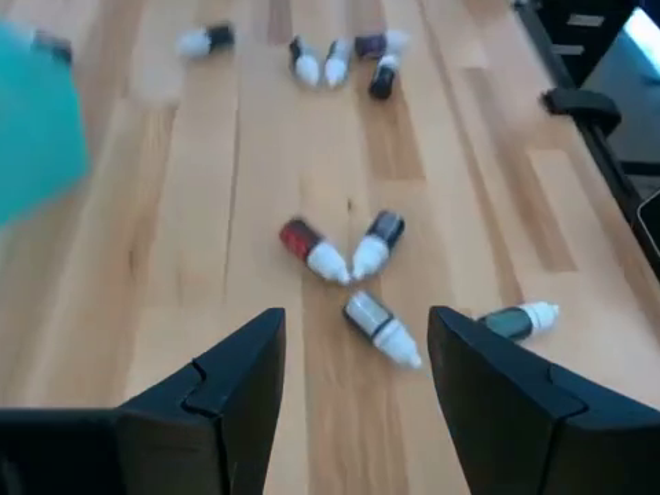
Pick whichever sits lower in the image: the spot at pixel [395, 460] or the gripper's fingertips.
The spot at pixel [395, 460] is lower in the image.

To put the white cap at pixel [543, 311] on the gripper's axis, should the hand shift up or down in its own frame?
In the gripper's own frame, the vertical direction toward the white cap at pixel [543, 311] is down.

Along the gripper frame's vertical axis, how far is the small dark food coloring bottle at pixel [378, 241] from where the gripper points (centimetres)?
For the arm to point straight at the small dark food coloring bottle at pixel [378, 241], its up/down shift in gripper coordinates is 2.7 cm down.

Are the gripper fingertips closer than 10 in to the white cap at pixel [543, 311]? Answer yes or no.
Yes.

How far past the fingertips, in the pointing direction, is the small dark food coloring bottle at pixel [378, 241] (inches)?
About 5.9 in along the axis.

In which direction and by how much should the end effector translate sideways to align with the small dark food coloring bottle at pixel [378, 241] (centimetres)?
2.4 cm to the right to line up with the small dark food coloring bottle at pixel [378, 241].

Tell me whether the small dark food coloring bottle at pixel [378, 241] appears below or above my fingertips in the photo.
The small dark food coloring bottle at pixel [378, 241] appears above the fingertips in the photo.

